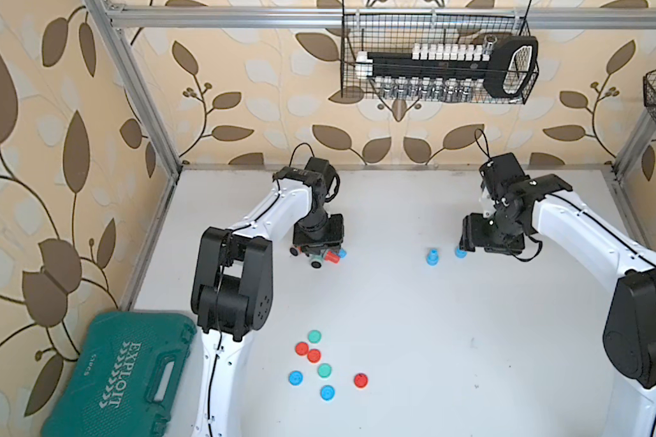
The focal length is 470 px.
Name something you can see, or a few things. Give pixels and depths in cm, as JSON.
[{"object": "socket rail tool black", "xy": [503, 67], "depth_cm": 85.1}]
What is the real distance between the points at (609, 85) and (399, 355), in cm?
76.9
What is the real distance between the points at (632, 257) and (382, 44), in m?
0.64
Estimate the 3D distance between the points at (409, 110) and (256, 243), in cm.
63.3
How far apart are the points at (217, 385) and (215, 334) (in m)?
0.07
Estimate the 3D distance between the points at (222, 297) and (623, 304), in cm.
48.1
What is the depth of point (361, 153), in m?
1.24
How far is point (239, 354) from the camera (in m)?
0.62
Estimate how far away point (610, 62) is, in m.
1.03
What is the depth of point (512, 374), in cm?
89.6
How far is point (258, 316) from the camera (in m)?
0.61
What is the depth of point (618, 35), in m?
0.98
